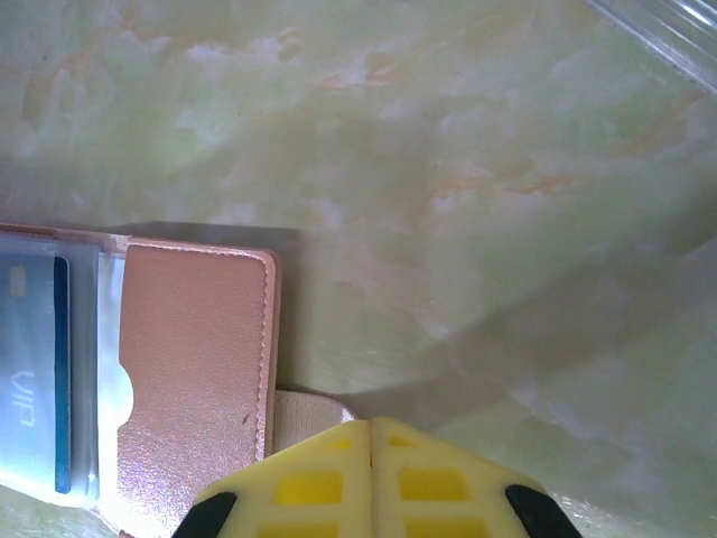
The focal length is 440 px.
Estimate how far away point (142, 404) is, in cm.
13.9
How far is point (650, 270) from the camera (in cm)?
9.6
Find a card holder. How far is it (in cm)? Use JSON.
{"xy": [195, 307], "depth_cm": 13.1}
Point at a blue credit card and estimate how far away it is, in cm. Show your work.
Location: (36, 451)
Endpoints: (35, 256), (35, 482)
Span in pixels = 482 − 256 = 226 px
True span ≈ 8.5 cm
Distance from the camera = focal length × true span ÷ span in pixels = 440 × 8.5 ÷ 226 = 16.5 cm
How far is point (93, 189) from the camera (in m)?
0.159
